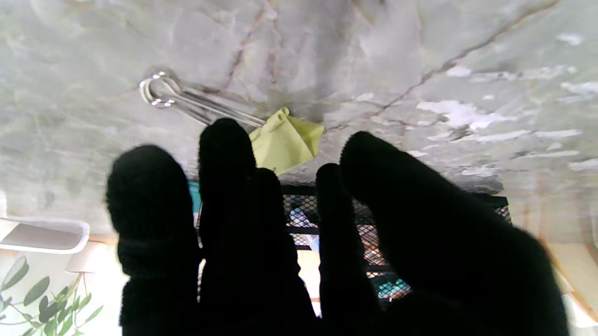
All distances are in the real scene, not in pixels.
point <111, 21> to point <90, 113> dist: 7 centimeters.
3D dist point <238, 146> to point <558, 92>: 13 centimeters.
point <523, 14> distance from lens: 8 centimeters.
